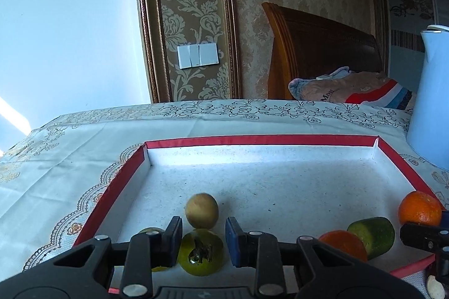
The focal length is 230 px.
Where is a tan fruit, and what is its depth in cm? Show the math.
Location: (201, 211)
Endpoints: (184, 211), (218, 211)
Apparent size = 218 - 184 = 34 px
Actual size ≈ 2.5 cm
Depth = focal length × actual size / apparent size = 230 × 2.5 / 34 = 16.9 cm
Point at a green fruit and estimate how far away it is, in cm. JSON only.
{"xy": [200, 252], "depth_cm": 13.8}
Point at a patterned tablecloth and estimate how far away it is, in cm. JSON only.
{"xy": [51, 171], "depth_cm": 31.9}
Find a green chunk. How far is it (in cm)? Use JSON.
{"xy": [372, 238], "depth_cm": 12.9}
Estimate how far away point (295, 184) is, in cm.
23.8
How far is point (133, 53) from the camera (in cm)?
73.4
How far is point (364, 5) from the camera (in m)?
1.470
